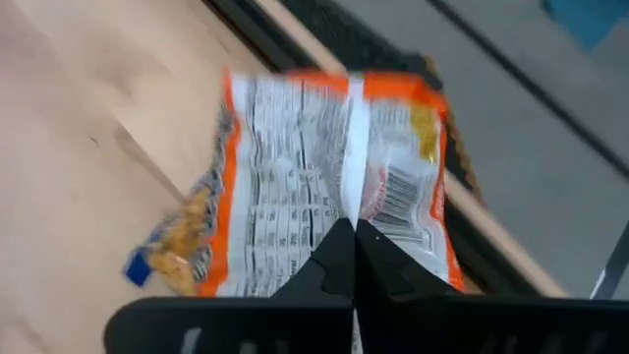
1. what is distance of the orange-and-white noodle packet at column 334, row 187 to the camera
Answer in cm. Round it. Tell me briefly.
12 centimeters.
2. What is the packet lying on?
The packet is lying on a pale wooden surface.
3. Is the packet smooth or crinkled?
The packet is crinkled.
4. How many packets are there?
One packet
